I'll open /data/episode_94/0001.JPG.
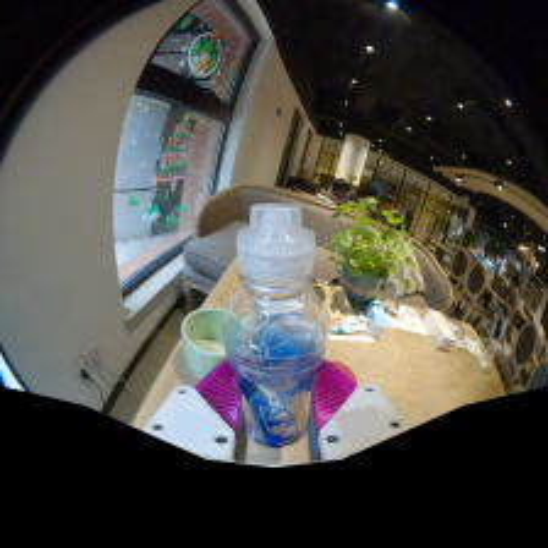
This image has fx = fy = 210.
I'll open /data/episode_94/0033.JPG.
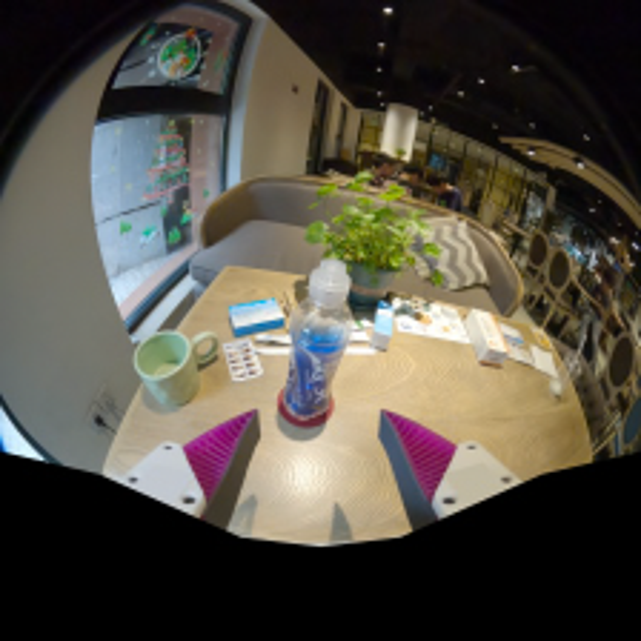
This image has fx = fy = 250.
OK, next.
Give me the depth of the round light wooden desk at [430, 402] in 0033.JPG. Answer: The camera sees the round light wooden desk at [430, 402] in 0033.JPG at a depth of 42 cm.
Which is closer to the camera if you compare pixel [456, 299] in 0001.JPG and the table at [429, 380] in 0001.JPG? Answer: In the comparison between pixel [456, 299] in 0001.JPG and the table at [429, 380] in 0001.JPG, the closer to the camera is the table at [429, 380] in 0001.JPG.
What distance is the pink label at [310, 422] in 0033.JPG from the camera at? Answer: Along the camera's viewing axis, the pink label at [310, 422] in 0033.JPG is 34 cm out.
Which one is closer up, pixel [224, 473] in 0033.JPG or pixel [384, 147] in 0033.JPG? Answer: Looking at pixel [224, 473] in 0033.JPG and pixel [384, 147] in 0033.JPG, the camera sits closer to pixel [224, 473] in 0033.JPG.
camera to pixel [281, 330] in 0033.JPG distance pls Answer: The scene depth at pixel [281, 330] in 0033.JPG is 51 cm.
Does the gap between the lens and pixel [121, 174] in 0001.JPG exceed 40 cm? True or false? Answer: true
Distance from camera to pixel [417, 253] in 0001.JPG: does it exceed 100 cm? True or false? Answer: true
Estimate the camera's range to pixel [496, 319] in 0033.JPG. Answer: The distance from the camera to pixel [496, 319] in 0033.JPG is 67 cm.
